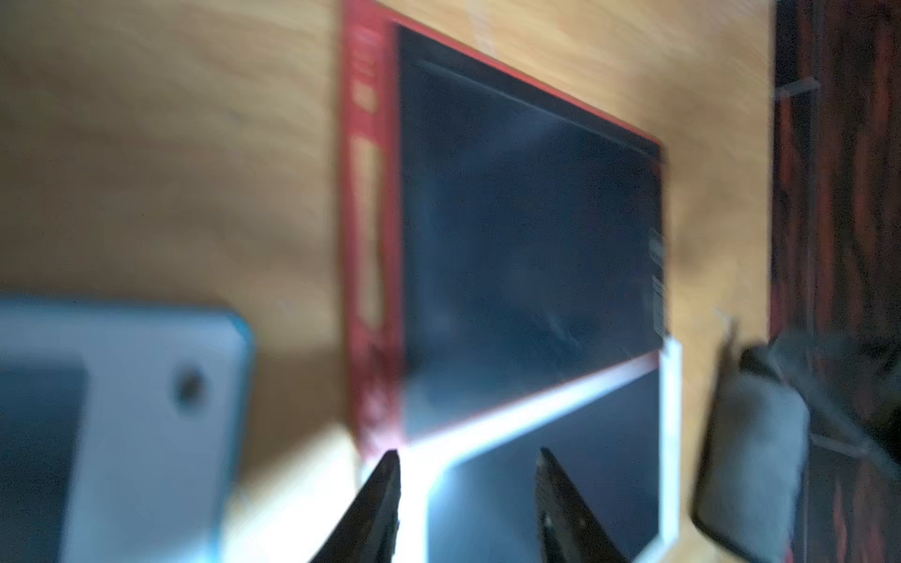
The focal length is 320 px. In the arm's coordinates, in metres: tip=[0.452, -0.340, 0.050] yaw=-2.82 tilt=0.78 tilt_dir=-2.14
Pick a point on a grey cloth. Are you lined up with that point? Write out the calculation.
Grey cloth: at (746, 503)
Going straight down, the gripper lands at: (413, 427)
Error right in the image ~ 0.305 m
Error up in the image ~ -0.130 m
Image right, in the arm's axes = (cos(yaw), sin(yaw)) = (cos(-2.82), sin(-2.82)) = (-0.949, -0.316)
Image up, in the arm's axes = (-sin(yaw), cos(yaw)) = (0.316, -0.949)
Move = error right * image right + error up * image up = 0.305 * (-0.949, -0.316) + (-0.130) * (0.316, -0.949) = (-0.331, 0.027) m
Target = tip + move = (0.452, -0.340) + (-0.331, 0.027) = (0.121, -0.313) m
Distance to move = sqrt((-0.331)**2 + 0.027**2) = 0.332 m
Lined up (within 0.02 m)? 0.332 >= 0.02, so no
